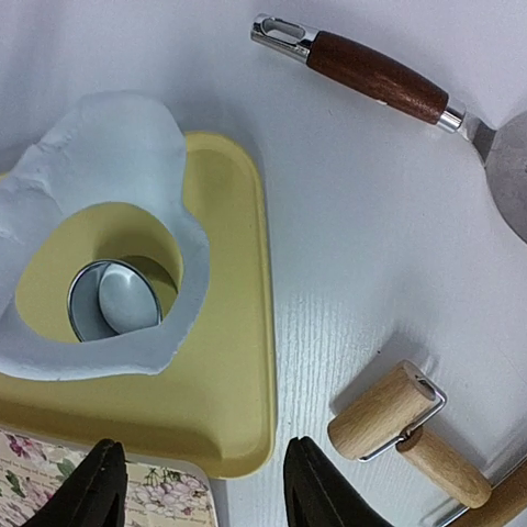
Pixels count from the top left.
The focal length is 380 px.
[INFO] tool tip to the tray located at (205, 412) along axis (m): 0.107
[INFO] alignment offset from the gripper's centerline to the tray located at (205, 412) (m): left: 0.004; down: 0.105
